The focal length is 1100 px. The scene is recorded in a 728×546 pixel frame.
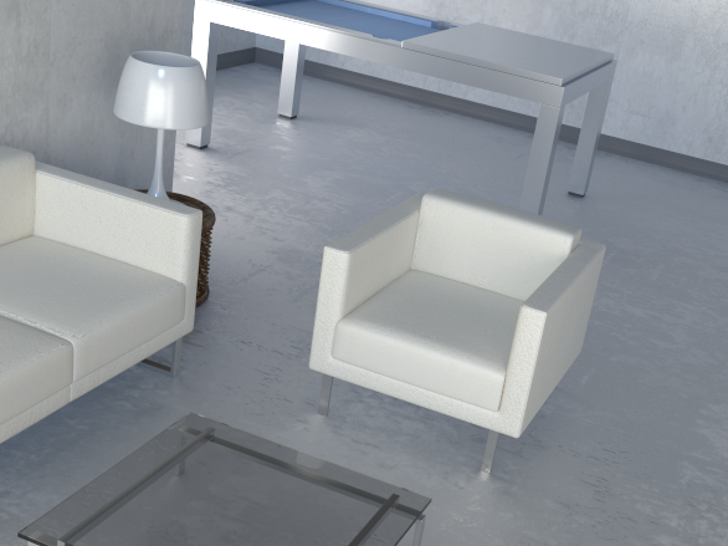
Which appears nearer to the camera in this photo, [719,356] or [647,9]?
[719,356]

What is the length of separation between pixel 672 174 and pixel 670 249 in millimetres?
1687

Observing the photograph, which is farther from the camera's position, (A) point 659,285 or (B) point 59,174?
(A) point 659,285

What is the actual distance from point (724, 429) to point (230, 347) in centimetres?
186

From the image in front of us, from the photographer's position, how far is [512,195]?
643 centimetres

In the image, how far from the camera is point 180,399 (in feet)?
12.1

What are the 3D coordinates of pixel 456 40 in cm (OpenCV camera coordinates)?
(50, -124, 594)

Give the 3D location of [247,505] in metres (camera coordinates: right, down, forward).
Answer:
(-0.30, 0.60, 2.83)

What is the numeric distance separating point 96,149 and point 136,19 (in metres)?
0.54

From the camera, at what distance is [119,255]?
3757mm

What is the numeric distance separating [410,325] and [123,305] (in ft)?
2.94

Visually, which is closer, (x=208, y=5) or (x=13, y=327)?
(x=13, y=327)

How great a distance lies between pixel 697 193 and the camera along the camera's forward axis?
7.11m

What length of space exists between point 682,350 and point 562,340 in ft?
4.12

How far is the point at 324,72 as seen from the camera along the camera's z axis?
856cm

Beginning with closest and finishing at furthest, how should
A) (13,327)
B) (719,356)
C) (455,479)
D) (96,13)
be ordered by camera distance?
(13,327) → (455,479) → (96,13) → (719,356)

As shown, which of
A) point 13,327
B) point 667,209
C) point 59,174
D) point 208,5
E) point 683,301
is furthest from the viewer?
point 667,209

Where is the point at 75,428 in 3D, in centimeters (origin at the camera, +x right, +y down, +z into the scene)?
(-89, 48, 343)

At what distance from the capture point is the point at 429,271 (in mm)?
4044

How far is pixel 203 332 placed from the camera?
418 cm

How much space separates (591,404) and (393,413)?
80 cm

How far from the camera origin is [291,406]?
3744 mm

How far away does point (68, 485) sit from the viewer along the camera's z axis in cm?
315
